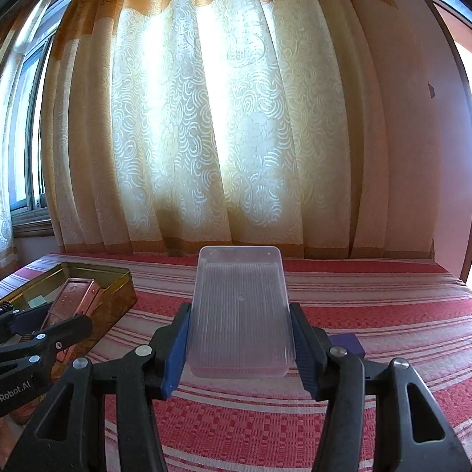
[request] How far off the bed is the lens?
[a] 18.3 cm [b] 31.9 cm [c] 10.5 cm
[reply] a
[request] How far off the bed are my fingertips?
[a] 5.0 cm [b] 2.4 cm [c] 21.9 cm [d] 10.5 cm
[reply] d
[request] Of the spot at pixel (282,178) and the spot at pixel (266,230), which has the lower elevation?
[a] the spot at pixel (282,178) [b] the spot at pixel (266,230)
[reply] b
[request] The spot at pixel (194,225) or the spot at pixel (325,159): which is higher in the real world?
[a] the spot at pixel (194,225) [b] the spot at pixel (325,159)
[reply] b
